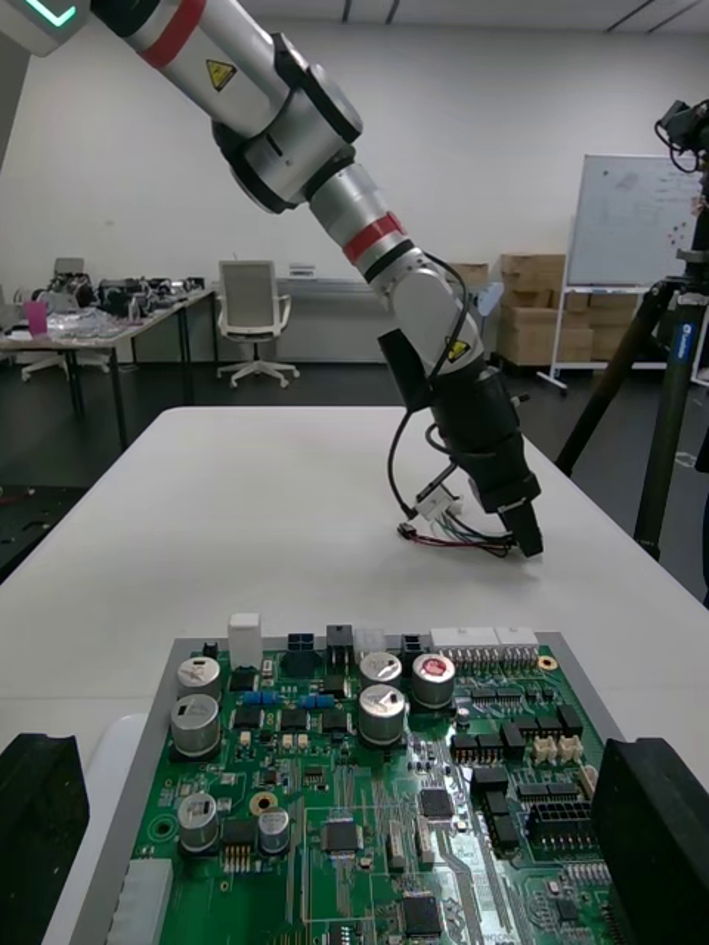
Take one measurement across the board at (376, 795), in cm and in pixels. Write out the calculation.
Real span ≈ 15.4 cm
Endpoints: (149, 795), (584, 795)
Span in the image = 584 − 149 = 435 px
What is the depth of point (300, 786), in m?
0.208
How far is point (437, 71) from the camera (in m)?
4.301
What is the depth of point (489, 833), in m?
0.191
